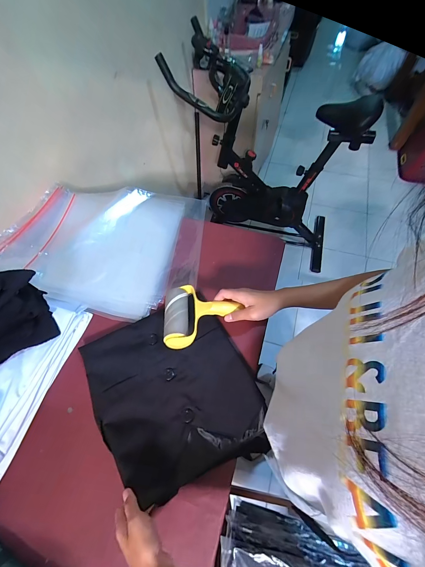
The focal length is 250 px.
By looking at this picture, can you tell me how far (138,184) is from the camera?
4.141ft

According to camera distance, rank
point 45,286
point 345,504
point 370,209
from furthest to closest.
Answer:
1. point 370,209
2. point 45,286
3. point 345,504

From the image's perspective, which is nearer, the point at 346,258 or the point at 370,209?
the point at 346,258

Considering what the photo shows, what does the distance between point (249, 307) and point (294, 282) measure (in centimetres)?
119.6

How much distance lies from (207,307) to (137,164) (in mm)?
980

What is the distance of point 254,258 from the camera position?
594mm

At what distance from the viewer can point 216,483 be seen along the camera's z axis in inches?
15.91

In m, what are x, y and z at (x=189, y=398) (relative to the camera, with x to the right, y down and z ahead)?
(-0.041, 0.204, 0.451)

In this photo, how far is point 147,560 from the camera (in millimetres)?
280

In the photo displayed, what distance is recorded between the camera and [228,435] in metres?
0.423

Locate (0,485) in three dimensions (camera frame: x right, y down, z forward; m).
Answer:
(-0.345, 0.328, 0.411)

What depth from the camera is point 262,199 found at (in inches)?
58.50

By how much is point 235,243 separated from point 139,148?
0.796 m

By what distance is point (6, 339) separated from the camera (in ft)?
1.367

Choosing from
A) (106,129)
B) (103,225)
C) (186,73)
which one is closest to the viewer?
(103,225)

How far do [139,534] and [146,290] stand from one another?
396mm

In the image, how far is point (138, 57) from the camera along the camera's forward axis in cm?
90.0

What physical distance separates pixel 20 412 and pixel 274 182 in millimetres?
2540

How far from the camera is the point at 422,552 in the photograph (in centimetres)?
13.7

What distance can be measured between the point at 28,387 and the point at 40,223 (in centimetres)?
41.0

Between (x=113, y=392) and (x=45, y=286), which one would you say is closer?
(x=113, y=392)

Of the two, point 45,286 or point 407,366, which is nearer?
point 407,366

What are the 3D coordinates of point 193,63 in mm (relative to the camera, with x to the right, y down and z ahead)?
(-101, -1157, 1328)
